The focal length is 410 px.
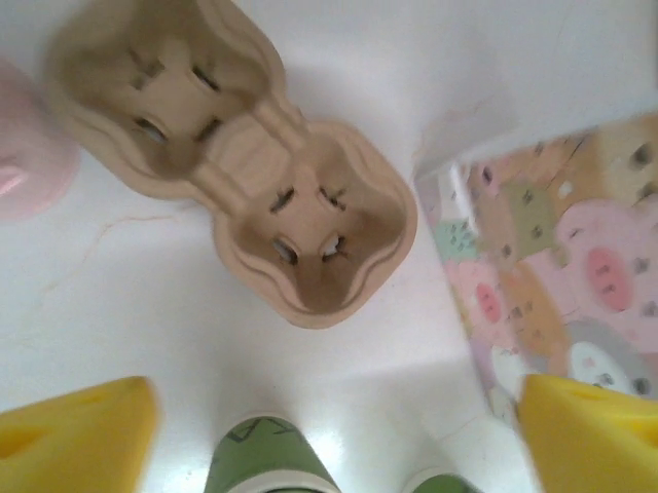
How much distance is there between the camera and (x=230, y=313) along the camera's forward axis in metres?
0.276

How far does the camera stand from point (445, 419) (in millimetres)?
319

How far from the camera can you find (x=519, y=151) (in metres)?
0.192

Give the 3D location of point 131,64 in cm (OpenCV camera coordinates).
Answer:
(-11.1, -10.2, 22.4)

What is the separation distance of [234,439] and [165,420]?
5.6 cm

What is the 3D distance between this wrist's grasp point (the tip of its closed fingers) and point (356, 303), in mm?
140

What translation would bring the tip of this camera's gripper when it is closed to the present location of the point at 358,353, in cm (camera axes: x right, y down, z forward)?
(2.0, 4.5, 20.6)

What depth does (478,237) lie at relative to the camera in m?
0.255

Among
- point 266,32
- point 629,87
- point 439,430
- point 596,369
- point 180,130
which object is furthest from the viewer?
point 629,87

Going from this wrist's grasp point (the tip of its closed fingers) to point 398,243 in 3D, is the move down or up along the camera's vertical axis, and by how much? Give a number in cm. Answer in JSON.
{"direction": "up", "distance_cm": 3.6}

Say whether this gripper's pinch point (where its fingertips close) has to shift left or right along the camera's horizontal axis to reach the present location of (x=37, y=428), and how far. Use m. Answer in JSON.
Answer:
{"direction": "left", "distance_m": 0.053}

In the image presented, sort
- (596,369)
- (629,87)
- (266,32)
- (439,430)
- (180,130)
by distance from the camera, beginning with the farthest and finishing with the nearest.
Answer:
1. (629,87)
2. (439,430)
3. (266,32)
4. (180,130)
5. (596,369)

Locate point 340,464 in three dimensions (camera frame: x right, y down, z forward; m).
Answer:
(0.008, 0.162, 0.298)

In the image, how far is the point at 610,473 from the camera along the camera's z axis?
0.213ft

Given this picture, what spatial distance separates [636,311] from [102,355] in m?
0.290

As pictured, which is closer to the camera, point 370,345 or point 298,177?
point 298,177

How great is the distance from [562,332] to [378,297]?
12.7 centimetres

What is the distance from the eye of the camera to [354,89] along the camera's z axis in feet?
0.967

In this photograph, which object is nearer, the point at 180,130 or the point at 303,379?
the point at 180,130

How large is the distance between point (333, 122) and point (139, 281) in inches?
6.29

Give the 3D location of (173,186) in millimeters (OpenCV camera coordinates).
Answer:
(-80, -31, 207)

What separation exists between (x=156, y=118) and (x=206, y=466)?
0.231 m

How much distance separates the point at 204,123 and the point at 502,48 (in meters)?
0.245

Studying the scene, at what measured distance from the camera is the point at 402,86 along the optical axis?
0.997 ft

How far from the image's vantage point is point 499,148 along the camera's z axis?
1.066 feet

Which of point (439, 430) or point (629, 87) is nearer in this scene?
point (439, 430)

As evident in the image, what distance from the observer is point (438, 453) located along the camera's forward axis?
0.318 metres
